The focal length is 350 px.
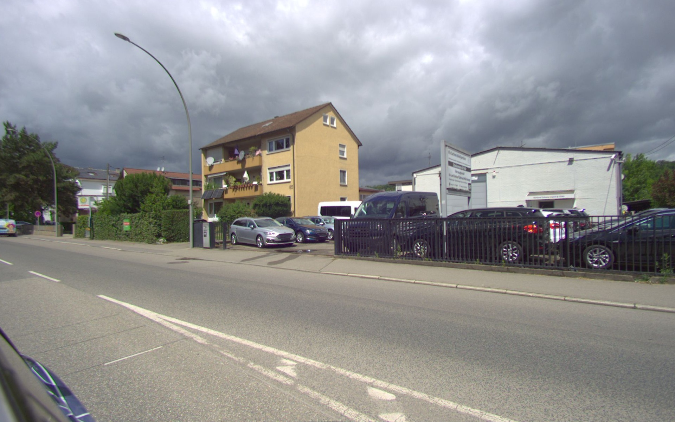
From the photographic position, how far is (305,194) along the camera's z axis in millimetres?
31327

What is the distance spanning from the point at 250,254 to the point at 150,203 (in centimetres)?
1058

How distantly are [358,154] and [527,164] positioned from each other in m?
16.7

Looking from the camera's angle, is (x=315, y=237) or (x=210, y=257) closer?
(x=210, y=257)

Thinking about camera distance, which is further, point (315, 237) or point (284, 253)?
point (315, 237)

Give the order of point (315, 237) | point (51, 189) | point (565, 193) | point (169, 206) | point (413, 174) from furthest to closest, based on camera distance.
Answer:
point (51, 189), point (413, 174), point (565, 193), point (169, 206), point (315, 237)

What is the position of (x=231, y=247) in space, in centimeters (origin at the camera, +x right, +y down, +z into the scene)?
(-521, 188, 1819)

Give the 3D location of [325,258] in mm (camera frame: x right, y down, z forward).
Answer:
(-268, 1707, 12651)

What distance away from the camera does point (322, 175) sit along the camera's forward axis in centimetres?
3336

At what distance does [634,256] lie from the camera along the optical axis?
828 centimetres

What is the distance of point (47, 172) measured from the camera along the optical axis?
4117cm

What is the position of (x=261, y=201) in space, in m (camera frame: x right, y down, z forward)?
(-5.82, -0.69, 28.96)

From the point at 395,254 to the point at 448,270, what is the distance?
2.19 metres

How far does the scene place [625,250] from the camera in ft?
25.9

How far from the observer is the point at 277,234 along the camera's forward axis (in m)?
16.7

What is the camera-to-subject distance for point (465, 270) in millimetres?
9372

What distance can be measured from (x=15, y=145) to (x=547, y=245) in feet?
174

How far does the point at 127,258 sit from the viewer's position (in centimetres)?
1464

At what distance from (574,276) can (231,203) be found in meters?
34.1

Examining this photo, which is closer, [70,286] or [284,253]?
[70,286]

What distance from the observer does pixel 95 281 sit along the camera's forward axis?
8.63m

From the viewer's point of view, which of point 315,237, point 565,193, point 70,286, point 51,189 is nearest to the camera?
point 70,286

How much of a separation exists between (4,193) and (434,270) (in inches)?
1961
